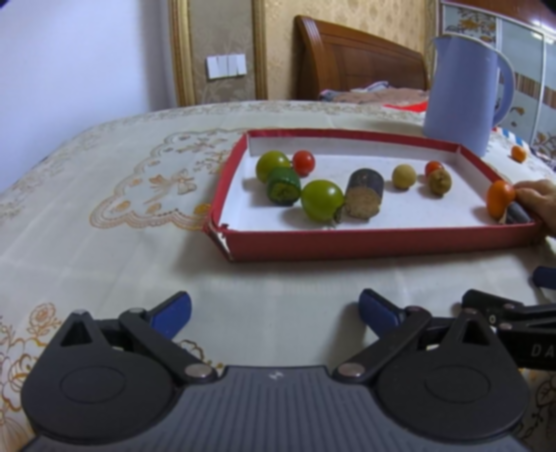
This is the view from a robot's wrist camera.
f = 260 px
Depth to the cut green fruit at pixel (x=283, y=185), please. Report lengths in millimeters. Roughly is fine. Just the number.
222
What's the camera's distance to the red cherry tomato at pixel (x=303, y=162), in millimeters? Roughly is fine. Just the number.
267
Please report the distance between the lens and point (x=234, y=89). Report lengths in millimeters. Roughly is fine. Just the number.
926
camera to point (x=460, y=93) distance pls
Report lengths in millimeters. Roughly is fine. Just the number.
332
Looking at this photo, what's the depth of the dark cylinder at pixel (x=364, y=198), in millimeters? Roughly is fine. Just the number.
203
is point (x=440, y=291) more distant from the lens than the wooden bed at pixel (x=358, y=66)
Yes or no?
No
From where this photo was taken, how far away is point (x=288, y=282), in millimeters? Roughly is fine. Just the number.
164
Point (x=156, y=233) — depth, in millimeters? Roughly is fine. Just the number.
207
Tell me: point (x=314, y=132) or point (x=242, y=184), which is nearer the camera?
point (x=242, y=184)
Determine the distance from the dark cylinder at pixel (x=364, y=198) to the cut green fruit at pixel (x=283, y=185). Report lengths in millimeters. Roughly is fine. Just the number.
70
